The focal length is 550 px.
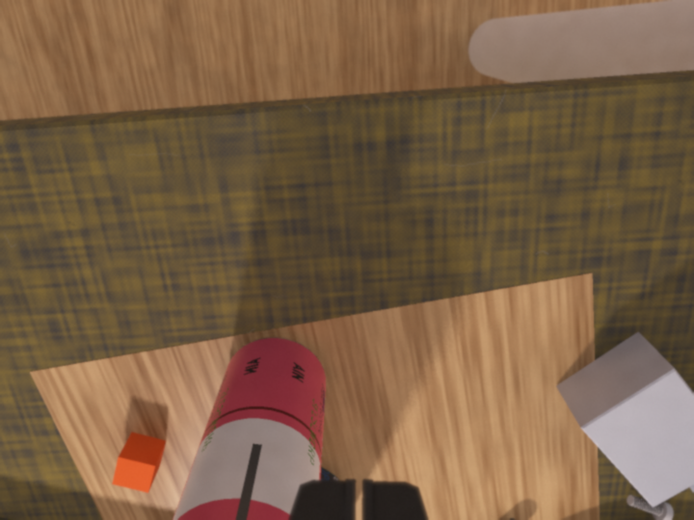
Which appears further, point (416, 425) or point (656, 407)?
point (416, 425)

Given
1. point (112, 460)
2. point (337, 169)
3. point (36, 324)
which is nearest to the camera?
point (337, 169)

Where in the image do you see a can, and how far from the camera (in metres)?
(259,435), 0.212 metres

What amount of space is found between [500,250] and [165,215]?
16.3cm

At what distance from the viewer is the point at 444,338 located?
0.938 feet

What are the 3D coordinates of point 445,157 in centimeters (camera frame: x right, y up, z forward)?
(4.5, 4.7, 25.0)

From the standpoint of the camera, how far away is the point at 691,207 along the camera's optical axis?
0.259 meters

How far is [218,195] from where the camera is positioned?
25.7cm

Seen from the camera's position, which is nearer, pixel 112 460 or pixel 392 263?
pixel 392 263

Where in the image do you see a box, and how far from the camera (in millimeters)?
[637,416], 262 millimeters

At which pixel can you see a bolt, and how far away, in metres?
[656,512], 0.322 metres

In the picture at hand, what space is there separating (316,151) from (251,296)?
0.266 feet

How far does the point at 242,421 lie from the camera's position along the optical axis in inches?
8.67

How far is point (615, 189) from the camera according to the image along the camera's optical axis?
10.06 inches

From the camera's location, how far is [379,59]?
916 mm

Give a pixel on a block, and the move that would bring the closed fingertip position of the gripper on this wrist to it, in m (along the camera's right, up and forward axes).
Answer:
[139,462], offset (-0.113, -0.071, 0.204)

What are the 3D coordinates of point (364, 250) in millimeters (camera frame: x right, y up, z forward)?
(9, 4, 267)

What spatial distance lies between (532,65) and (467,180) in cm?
41.7

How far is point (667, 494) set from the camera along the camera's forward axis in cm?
28.0

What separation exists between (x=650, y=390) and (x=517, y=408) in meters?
0.070

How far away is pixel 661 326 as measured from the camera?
0.931 feet
